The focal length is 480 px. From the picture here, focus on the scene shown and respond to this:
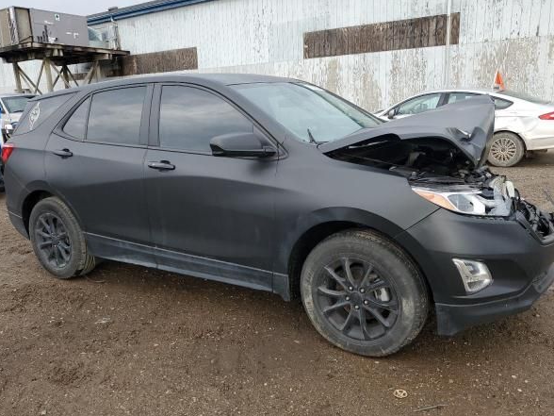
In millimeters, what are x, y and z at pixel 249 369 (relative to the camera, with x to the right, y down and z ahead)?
(-163, 948, 2804)

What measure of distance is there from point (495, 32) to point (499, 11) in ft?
1.64

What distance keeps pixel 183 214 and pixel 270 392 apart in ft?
4.38

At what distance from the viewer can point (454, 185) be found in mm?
2622

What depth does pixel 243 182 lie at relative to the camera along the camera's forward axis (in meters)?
3.01

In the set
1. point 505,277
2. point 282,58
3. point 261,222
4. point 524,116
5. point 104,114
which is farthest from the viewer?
point 282,58

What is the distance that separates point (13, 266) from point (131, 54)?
685 inches

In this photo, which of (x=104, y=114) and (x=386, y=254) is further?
(x=104, y=114)

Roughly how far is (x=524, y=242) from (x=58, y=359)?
283 centimetres

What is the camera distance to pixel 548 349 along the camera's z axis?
9.36ft

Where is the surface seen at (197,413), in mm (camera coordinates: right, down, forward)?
(-407, 1050, 2438)

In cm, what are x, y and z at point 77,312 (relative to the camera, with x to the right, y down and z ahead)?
(-152, 80, 365)

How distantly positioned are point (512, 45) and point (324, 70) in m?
5.49

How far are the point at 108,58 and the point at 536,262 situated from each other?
20419mm

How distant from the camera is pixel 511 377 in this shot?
2.62 meters

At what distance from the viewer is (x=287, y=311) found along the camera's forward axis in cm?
349

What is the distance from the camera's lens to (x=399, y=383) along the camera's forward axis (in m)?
2.62

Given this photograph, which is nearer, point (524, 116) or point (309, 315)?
point (309, 315)

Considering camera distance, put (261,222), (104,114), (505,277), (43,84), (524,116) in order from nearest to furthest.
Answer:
(505,277)
(261,222)
(104,114)
(524,116)
(43,84)

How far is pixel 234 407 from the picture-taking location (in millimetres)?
2481

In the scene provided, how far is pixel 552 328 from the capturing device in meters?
3.08

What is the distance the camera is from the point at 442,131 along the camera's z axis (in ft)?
8.40

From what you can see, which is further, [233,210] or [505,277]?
[233,210]
